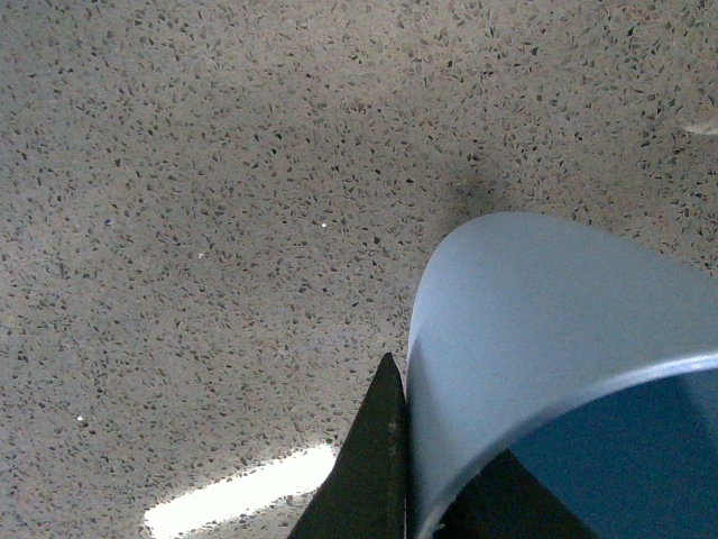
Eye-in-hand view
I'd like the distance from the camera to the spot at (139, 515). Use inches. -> 8.0
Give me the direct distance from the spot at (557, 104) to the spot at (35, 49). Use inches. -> 7.9
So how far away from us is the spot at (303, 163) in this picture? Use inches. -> 6.9
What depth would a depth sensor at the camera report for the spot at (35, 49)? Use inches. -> 6.8
